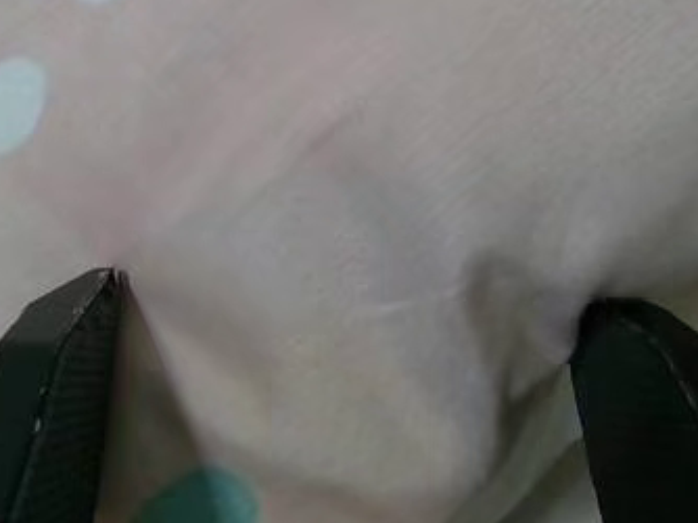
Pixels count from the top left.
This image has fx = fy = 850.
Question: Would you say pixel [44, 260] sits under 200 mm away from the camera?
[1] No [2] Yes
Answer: 2

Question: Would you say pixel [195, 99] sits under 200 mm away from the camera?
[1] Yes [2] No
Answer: 1

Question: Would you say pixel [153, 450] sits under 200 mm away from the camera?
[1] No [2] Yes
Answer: 2

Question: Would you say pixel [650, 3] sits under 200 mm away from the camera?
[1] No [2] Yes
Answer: 2

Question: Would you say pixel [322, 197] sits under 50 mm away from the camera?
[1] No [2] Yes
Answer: 1

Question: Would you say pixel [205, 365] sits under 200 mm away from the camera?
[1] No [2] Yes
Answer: 2

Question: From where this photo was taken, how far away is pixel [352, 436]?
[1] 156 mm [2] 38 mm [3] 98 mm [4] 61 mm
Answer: 3

